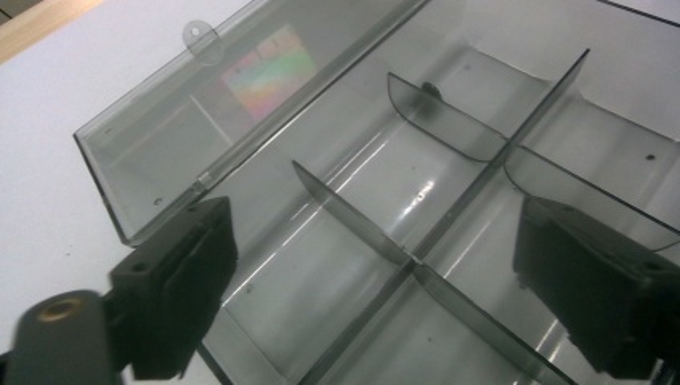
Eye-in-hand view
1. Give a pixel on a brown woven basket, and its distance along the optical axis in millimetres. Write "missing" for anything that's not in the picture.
missing
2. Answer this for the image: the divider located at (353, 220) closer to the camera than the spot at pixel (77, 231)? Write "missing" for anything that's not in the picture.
Yes.
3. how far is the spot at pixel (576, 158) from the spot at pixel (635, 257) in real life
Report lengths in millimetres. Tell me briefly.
Around 106 mm, point to point.
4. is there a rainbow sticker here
Yes.
